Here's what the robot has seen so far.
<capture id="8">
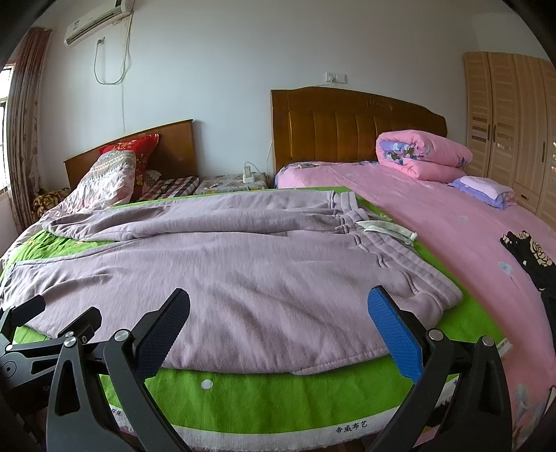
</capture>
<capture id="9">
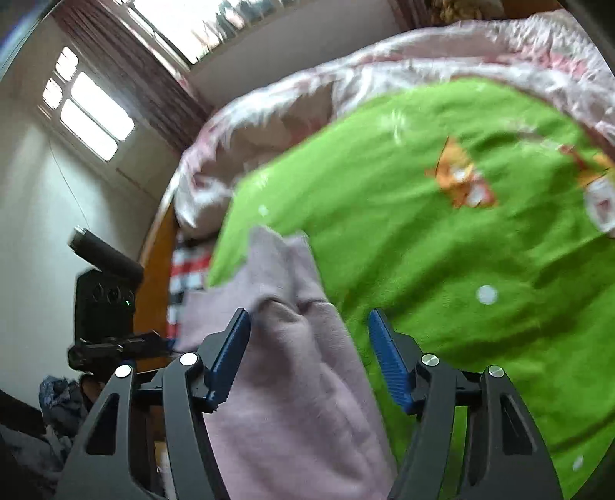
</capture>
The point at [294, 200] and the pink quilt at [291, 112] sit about 33.9 cm from each other.
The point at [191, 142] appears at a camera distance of 151.8 cm.
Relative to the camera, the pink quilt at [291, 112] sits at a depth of 44.5 cm.
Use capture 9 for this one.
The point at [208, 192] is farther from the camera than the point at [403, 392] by 48.7 cm.
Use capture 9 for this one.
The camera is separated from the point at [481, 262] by 10.6 cm.
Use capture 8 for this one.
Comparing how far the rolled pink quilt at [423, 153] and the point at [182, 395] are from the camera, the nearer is the point at [182, 395].
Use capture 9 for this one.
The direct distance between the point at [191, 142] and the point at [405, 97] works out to 177.5 cm.
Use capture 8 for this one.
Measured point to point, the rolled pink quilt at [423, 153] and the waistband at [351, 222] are 114.6 cm apart.
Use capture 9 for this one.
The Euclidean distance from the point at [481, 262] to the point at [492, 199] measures 4.3 cm.
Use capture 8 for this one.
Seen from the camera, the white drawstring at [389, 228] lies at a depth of 32.2 cm.
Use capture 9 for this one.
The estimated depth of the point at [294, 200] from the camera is 22.2 cm.
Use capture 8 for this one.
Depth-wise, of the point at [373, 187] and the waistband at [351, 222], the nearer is the waistband at [351, 222].
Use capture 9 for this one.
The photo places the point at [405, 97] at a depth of 21.5 cm.
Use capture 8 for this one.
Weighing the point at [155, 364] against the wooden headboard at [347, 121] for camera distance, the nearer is the point at [155, 364].
